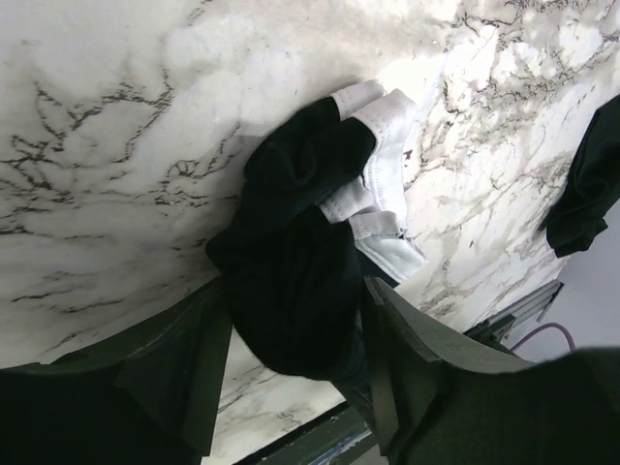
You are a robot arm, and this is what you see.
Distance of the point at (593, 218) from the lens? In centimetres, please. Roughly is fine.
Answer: Estimated at 38 cm.
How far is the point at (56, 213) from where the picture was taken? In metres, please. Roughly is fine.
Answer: Approximately 0.10 m.
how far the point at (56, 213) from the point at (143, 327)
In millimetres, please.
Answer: My estimate is 39 mm.
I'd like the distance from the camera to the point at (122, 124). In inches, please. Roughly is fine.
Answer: 4 in.
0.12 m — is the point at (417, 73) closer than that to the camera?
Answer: No
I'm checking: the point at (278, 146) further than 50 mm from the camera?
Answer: Yes
